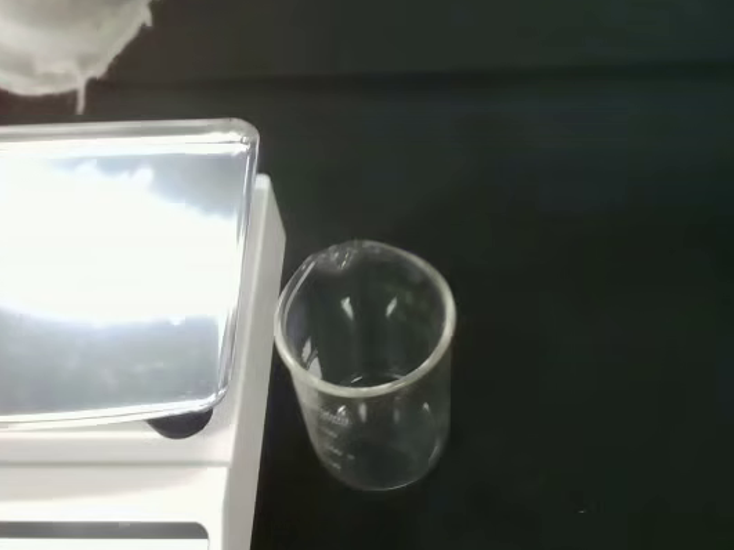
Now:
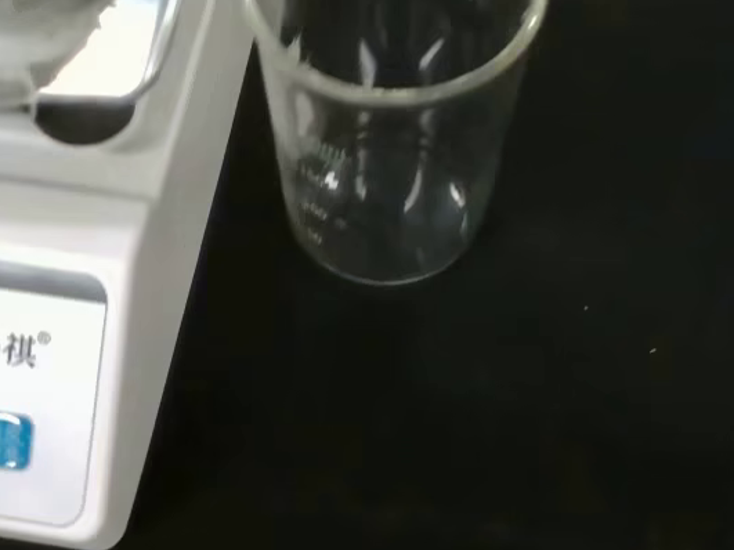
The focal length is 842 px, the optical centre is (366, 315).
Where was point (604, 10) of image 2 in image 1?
[514, 268]
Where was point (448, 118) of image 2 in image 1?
[408, 394]
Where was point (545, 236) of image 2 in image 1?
[496, 438]
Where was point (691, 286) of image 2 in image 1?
[603, 461]
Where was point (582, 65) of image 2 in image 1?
[504, 310]
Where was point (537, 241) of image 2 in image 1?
[490, 442]
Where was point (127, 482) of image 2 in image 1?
out of view
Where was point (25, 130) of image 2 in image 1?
[144, 432]
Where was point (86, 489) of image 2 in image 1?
out of view
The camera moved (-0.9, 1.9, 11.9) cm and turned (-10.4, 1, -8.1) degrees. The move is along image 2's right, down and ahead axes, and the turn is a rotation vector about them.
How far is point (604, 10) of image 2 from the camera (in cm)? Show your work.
Match in image 1: (514, 268)
Lens distortion: small
With the camera's turn undone = (514, 268) rotated by (10.4, -1, 8.1) degrees = (519, 133)
Shift in y = 133 - 10 = 123 px
Pixels from centre = 133 - 315 = -182 px
Depth = (focal length * move down - pixels from centre * move ahead) / shift = (842 * 1.9 - (-182) * 11.9) / 123 = (1599.8 - (-2165.8)) / 123 = 3765.6 / 123 = 30.6 cm
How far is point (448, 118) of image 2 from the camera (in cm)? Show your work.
Match in image 1: (408, 394)
Lens distortion: small
With the camera's turn undone = (408, 394) rotated by (10.4, -1, 8.1) degrees = (393, 245)
Shift in y = 245 - 118 = 127 px
Pixels from centre = 245 - 315 = -70 px
Depth = (focal length * move down - pixels from centre * move ahead) / shift = (842 * 1.9 - (-70) * 11.9) / 127 = (1599.8 - (-833)) / 127 = 2432.8 / 127 = 19.2 cm
